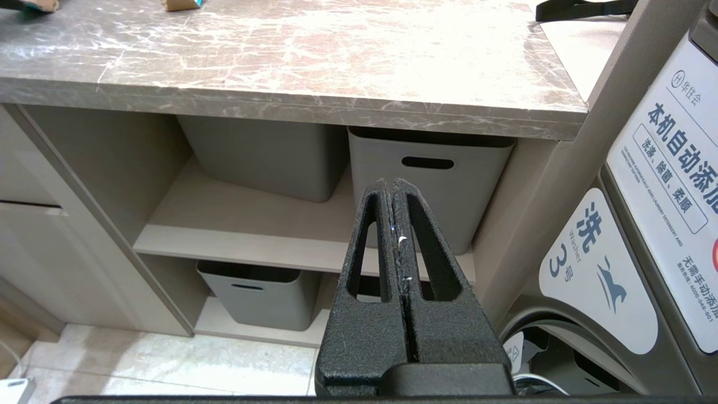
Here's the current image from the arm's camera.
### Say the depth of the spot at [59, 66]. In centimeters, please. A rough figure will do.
Around 44 centimeters

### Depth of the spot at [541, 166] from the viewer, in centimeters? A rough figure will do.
Around 45 centimeters

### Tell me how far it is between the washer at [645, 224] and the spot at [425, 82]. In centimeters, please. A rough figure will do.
Around 26 centimeters

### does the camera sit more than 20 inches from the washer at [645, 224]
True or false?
False

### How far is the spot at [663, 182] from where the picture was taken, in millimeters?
Around 254 millimeters

